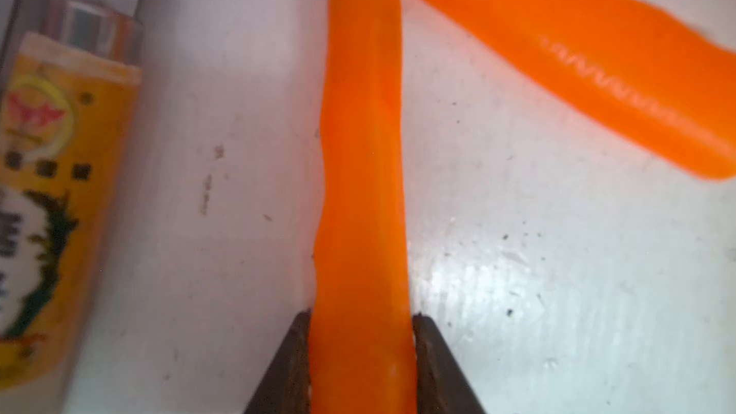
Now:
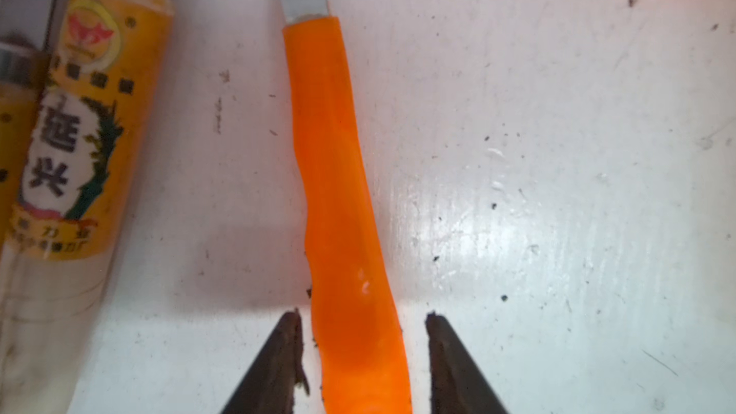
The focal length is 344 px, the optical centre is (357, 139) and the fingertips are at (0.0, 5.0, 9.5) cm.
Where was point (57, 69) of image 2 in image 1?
out of view
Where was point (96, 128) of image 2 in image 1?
[42, 225]
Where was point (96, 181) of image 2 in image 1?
[43, 287]
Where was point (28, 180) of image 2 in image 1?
out of view
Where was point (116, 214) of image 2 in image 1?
[71, 322]
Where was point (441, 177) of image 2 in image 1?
[453, 277]
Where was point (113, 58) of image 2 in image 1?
[63, 141]
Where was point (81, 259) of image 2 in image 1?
[24, 383]
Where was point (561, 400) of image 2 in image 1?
out of view
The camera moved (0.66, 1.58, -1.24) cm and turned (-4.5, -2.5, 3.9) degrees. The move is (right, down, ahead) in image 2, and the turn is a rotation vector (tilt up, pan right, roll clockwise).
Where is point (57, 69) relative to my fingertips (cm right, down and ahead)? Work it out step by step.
Match in image 1: out of view, so can't triangulate
Depth by eye ≈ 8.2 cm
Right of the camera = (x − centre x) × depth / focal length = (57 − 357) × 8.2 / 344 = -7.2 cm
Down from the camera = (y − centre y) × depth / focal length = (69 − 139) × 8.2 / 344 = -1.7 cm
Offset = (right, down, depth) − fingertips = (-7.2, -1.7, 8.2) − (0.0, 5.0, 9.5) = (-7.2, -6.7, -1.3) cm
Between the fingers? no
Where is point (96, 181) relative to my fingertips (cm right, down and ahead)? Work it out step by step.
Match in image 1: (43, 287)
Lens distortion: small
Without the rotation = (43, 287) rotated by (4.5, 2.5, -3.9) degrees = (88, 270)
Parallax in y = 270 − 181 = 89 px
Pixels from centre = 270 − 139 = 131 px
Depth = (focal length × move down − pixels from centre × move ahead) / parallax = (344 × 1.58 − 131 × (-1.24)) / 89 = (543.52 − (-162.44)) / 89 = 705.96 / 89 = 7.9 cm
Right of the camera = (x − centre x) × depth / focal length = (96 − 357) × 7.9 / 344 = -6.0 cm
Down from the camera = (y − centre y) × depth / focal length = (181 − 139) × 7.9 / 344 = 1.0 cm
Offset = (right, down, depth) − fingertips = (-6.0, 1.0, 7.9) − (0.0, 5.0, 9.5) = (-6.0, -4.0, -1.6) cm
Between the fingers? no
